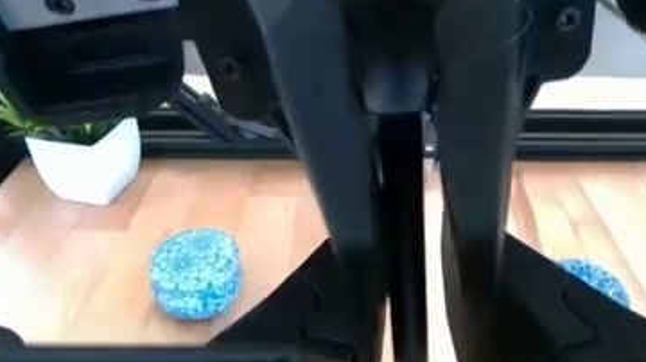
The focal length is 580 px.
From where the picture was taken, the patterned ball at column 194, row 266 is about 16 inches away.
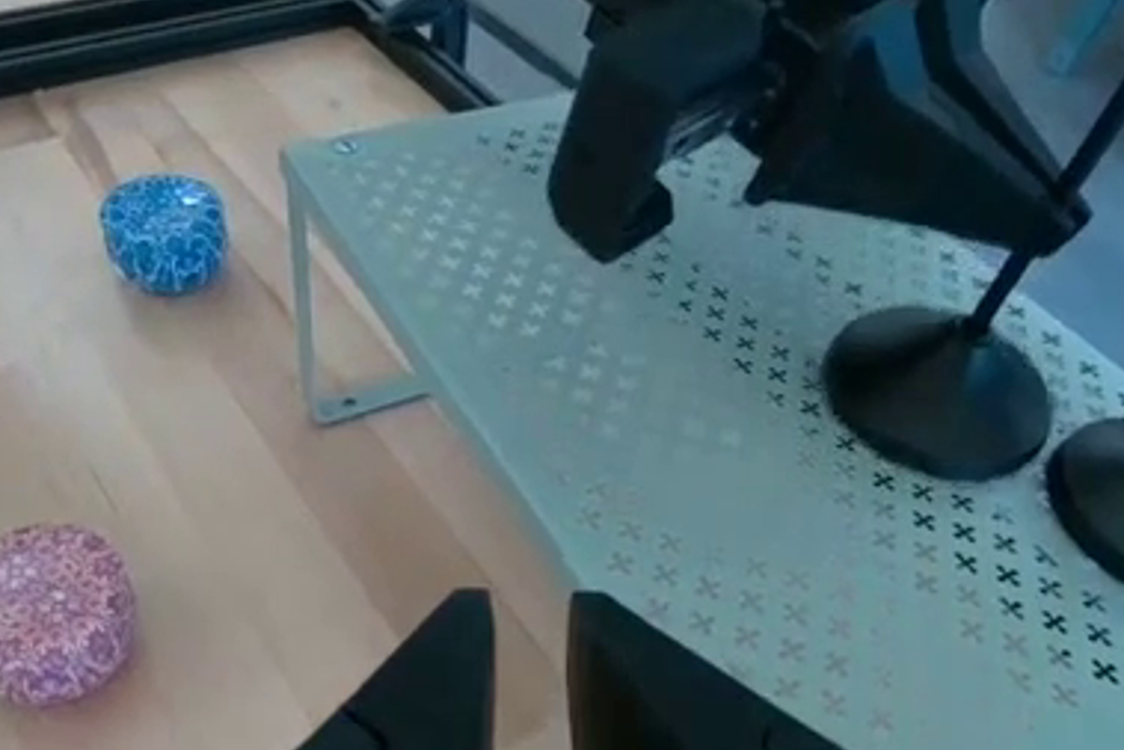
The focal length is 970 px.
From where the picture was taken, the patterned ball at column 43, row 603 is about 13 inches away.
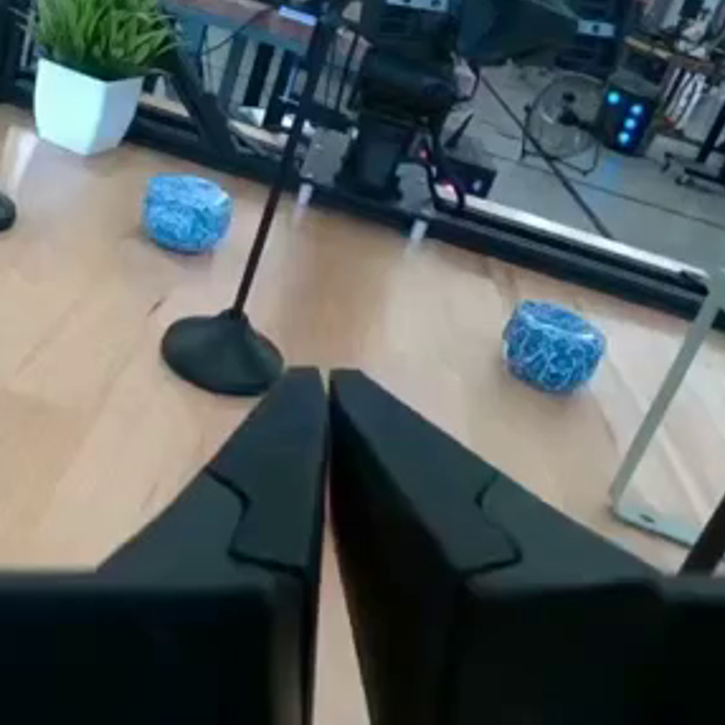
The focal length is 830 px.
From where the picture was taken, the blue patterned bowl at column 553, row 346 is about 20 inches away.
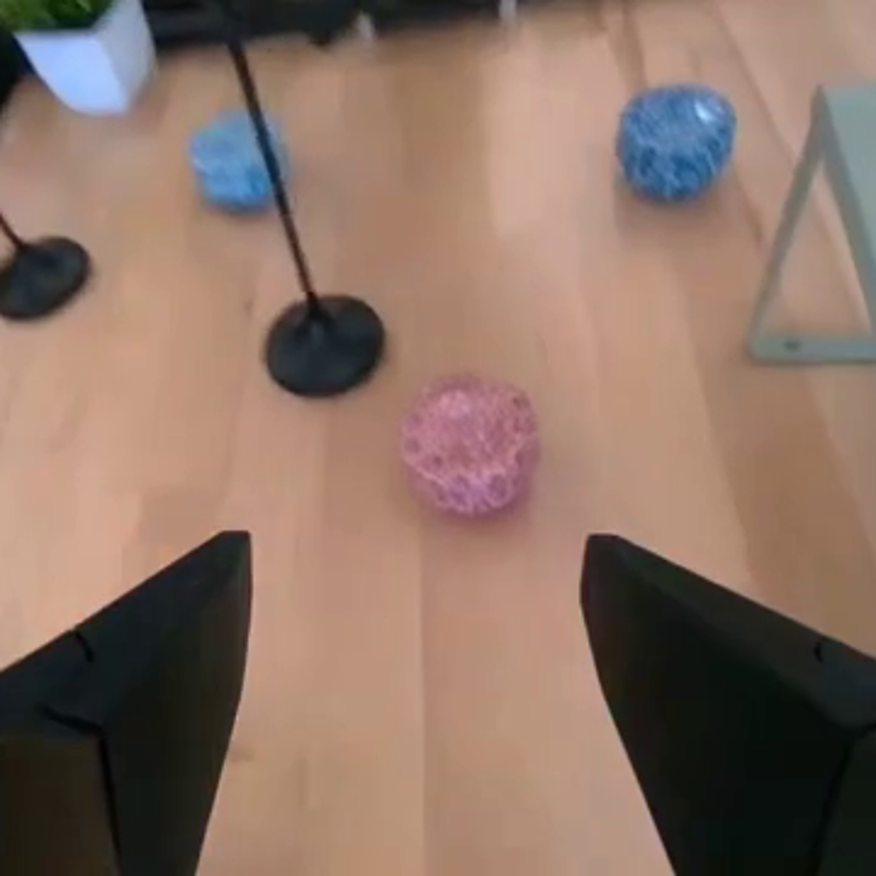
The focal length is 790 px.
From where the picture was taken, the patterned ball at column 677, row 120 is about 17 inches away.
